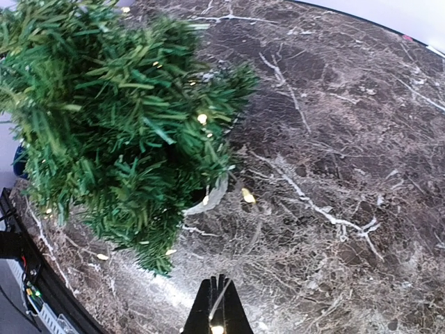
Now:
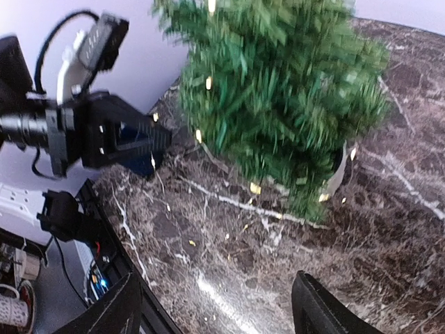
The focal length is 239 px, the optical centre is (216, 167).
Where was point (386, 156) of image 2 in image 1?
[276, 160]
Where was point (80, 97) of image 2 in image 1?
out of view
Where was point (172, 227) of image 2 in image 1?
[80, 237]
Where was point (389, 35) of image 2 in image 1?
[296, 17]
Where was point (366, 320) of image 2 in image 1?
[261, 318]
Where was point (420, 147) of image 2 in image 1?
[314, 148]
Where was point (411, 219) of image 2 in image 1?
[301, 225]
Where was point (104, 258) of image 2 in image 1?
[32, 272]
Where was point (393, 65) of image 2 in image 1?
[294, 53]
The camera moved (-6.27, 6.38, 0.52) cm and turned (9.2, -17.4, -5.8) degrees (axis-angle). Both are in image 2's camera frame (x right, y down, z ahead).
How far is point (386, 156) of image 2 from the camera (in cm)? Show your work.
In image 1: (276, 160)
Lens distortion: too large to triangulate
Depth ≈ 26.4 cm
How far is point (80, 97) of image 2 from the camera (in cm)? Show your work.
In image 1: out of view, so can't triangulate
Depth ≈ 18.7 cm
